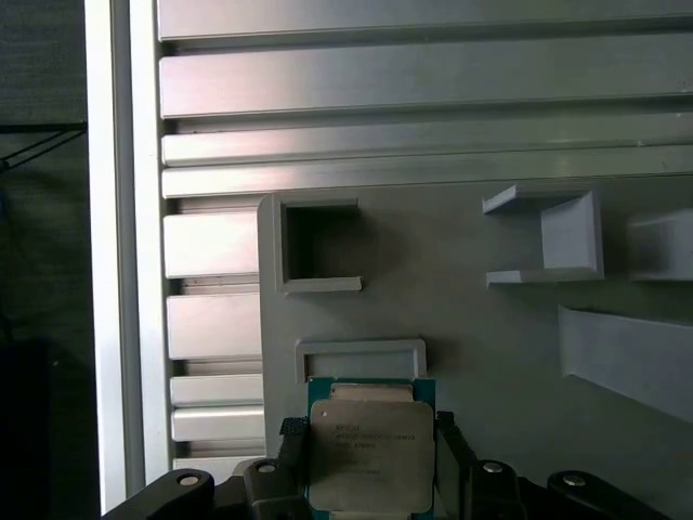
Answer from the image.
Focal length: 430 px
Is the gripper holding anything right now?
Yes, it is holding a computer processor with a metal lid between its black fingers.
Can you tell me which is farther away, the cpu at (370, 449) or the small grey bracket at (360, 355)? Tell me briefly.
the small grey bracket
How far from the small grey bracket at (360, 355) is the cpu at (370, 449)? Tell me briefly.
About 5.2 centimetres.
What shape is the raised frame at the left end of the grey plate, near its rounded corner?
Squarish, open on one side
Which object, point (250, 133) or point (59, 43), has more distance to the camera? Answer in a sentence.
Point (59, 43) is further.
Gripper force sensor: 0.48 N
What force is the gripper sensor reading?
The gripper force sensor reads 0.48 N.
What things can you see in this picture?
I can see a processor, black gripper fingers, a grey plate with raised holders, and a slotted metal surface.
